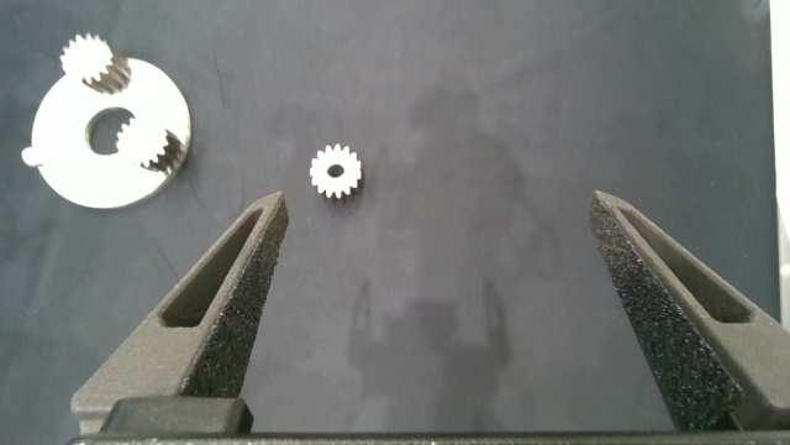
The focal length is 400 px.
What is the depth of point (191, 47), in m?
0.378
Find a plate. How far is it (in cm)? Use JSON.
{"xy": [74, 173], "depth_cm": 35.2}
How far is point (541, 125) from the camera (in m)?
0.354
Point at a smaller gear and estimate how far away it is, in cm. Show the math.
Position in the image: (333, 172)
Edges: (336, 145), (336, 198)
Size in pixels = 198 - 145 = 53 px
Actual size ≈ 4.4 cm
Depth = focal length * actual size / size in pixels = 400 * 4.4 / 53 = 33.2 cm
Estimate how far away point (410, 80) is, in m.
0.365
